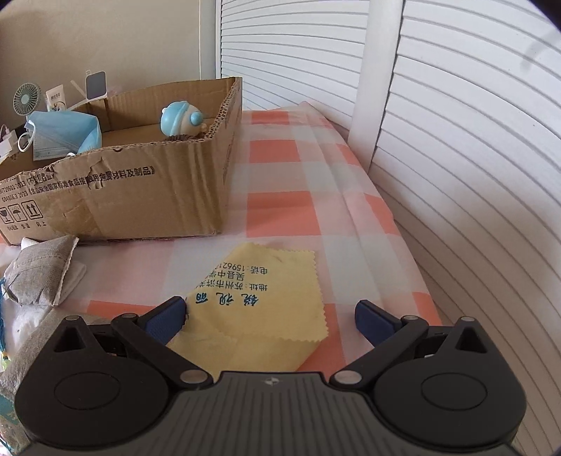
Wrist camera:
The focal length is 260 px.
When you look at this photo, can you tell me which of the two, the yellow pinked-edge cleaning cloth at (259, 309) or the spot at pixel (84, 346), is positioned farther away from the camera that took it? yellow pinked-edge cleaning cloth at (259, 309)
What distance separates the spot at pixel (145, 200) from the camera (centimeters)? 15.8
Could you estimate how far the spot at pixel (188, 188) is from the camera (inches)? 6.1
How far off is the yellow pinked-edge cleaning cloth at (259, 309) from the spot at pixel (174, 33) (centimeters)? 101.1
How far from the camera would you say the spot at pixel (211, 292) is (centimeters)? 14.2
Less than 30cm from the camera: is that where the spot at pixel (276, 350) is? yes
